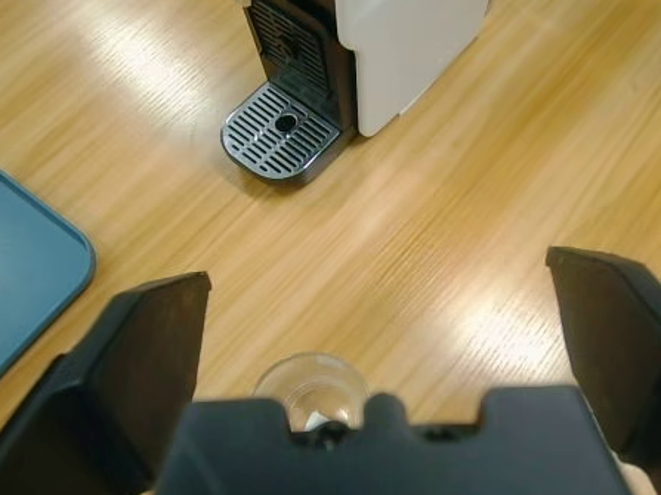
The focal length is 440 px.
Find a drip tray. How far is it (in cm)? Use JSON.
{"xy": [278, 138], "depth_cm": 36.4}
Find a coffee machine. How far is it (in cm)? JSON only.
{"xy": [360, 11], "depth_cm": 26.8}
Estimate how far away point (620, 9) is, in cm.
44.6
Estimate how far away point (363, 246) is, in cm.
36.4
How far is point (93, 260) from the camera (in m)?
0.349
